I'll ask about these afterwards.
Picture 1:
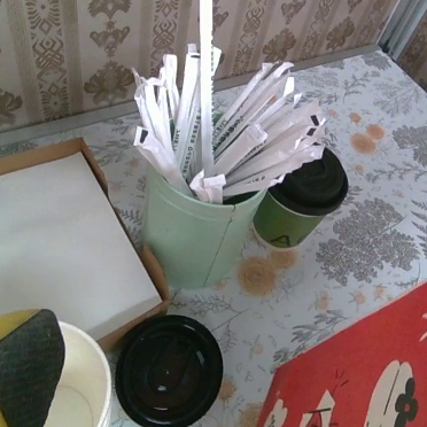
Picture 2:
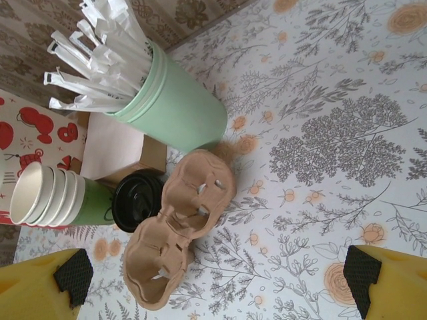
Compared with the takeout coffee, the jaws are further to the right in the image.
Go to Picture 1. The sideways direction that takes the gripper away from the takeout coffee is left.
